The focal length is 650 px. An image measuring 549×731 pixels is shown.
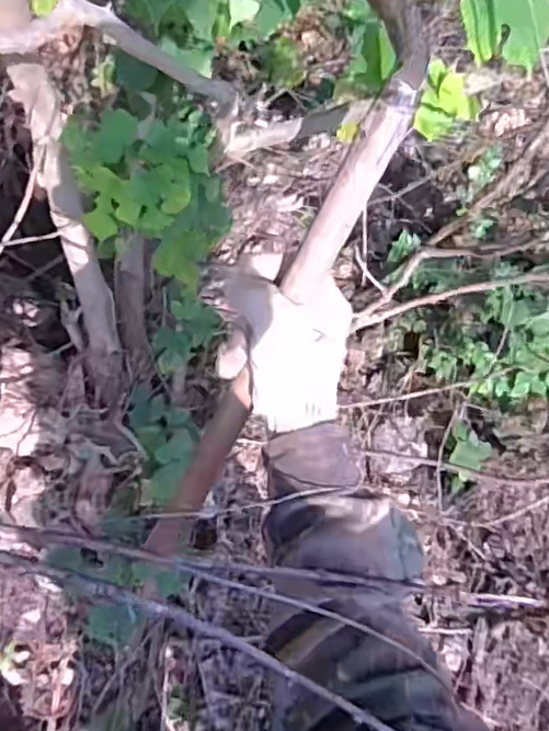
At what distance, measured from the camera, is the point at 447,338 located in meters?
1.476

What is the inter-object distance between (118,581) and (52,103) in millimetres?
859

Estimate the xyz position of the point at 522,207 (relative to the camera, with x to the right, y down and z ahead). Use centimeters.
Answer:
(51.5, -33.8, 128.4)

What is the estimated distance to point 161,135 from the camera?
508 millimetres

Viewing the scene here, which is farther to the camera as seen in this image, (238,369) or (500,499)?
(500,499)

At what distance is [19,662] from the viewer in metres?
1.213

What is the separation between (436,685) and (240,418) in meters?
0.225

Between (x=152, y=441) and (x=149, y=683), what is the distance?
0.510 metres

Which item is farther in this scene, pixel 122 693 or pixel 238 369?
pixel 122 693

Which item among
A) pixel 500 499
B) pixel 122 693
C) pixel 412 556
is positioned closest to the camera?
pixel 412 556

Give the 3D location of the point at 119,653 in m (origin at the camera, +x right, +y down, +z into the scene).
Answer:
(-0.258, 0.471, 1.223)

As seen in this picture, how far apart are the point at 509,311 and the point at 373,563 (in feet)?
3.012

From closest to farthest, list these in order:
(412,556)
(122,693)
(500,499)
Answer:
(412,556) < (122,693) < (500,499)

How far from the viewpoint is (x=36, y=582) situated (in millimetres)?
1237

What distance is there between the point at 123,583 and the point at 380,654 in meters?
0.904

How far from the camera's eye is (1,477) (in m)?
1.220

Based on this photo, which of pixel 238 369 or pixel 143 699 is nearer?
pixel 238 369

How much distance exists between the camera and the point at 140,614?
1238 mm

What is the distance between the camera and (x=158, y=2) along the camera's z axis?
49.4 centimetres

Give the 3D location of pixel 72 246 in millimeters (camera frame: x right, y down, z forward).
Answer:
(-261, -167, 847)

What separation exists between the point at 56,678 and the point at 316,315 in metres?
1.002

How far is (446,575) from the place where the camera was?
4.436 feet

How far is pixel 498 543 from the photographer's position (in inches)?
55.25
